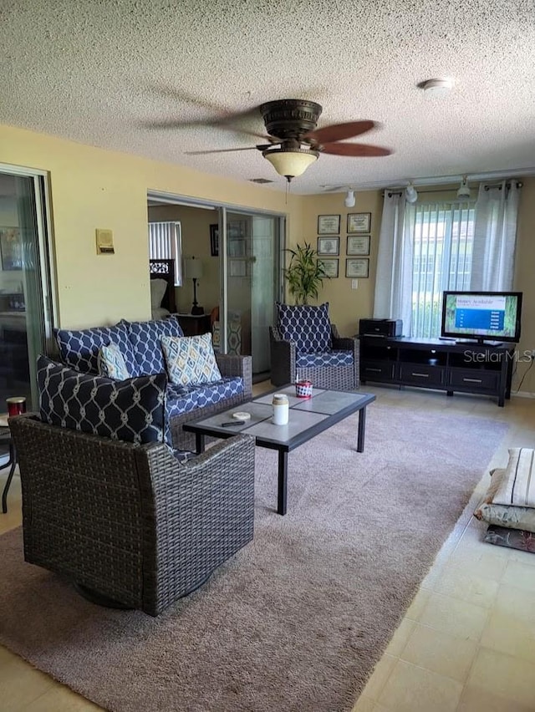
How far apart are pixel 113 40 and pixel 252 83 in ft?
2.47

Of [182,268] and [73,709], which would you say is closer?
[73,709]

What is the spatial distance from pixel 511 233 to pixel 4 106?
4820 mm

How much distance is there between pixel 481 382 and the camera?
536 cm

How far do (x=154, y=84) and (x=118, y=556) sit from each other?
7.59 ft

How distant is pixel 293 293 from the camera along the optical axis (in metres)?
6.86

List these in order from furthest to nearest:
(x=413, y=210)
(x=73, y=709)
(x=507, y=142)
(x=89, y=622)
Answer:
1. (x=413, y=210)
2. (x=507, y=142)
3. (x=89, y=622)
4. (x=73, y=709)

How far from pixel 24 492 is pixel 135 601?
0.69 m

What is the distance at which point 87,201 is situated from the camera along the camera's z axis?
13.4ft

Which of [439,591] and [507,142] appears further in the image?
[507,142]

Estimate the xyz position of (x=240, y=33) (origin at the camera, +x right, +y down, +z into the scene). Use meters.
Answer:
(-0.11, -1.32, 2.08)

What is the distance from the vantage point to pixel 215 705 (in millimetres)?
1648

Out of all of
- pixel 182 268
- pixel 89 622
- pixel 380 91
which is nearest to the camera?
pixel 89 622

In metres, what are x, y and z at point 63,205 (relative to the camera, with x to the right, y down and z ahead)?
(-1.56, -1.15, 3.89)

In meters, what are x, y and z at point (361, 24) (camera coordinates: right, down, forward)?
(0.37, -1.30, 2.00)

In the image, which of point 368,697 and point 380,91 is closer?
point 368,697

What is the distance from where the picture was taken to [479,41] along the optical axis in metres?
2.14

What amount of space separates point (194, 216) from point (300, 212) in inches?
56.8

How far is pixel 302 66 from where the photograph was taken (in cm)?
242

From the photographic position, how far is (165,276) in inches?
292

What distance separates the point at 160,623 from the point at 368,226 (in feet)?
17.8

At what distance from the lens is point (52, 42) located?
2174mm

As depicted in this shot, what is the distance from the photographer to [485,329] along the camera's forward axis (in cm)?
548
